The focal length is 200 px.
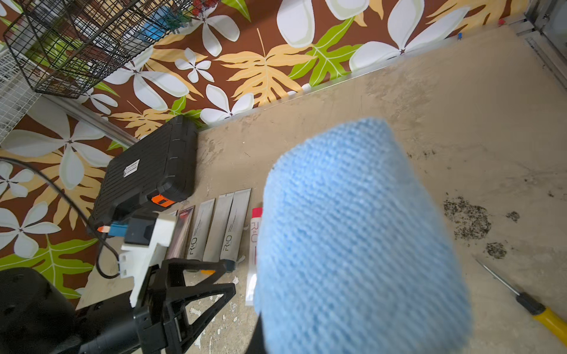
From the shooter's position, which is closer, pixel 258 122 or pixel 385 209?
pixel 385 209

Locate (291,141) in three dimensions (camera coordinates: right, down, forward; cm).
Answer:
(2.3, -7.9, 48.2)

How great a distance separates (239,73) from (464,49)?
498mm

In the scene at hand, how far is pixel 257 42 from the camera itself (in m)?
0.47

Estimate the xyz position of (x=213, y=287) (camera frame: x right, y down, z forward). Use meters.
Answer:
(-0.084, 0.128, 0.244)

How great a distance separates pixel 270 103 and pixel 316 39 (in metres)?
0.20

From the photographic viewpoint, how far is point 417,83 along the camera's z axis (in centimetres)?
39.9

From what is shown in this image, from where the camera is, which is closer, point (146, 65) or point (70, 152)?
point (146, 65)

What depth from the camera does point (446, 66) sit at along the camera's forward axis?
0.39 metres

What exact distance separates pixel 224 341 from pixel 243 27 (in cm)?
59.2

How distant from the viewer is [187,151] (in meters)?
0.59

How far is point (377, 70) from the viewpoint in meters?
0.46

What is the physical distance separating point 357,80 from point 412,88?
0.392 ft

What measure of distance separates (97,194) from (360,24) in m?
0.95

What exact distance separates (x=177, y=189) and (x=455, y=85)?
2.098 feet

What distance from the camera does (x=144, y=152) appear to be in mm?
635

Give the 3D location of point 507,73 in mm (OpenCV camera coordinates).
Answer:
(380, -163, 334)

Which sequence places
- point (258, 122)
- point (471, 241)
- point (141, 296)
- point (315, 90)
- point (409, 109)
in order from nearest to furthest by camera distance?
1. point (141, 296)
2. point (471, 241)
3. point (409, 109)
4. point (315, 90)
5. point (258, 122)

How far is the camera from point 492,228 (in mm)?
260

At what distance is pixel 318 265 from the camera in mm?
50

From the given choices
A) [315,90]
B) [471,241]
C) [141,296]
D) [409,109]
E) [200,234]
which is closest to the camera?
[141,296]

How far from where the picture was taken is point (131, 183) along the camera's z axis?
590mm

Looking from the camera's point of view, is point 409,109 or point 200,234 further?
point 200,234
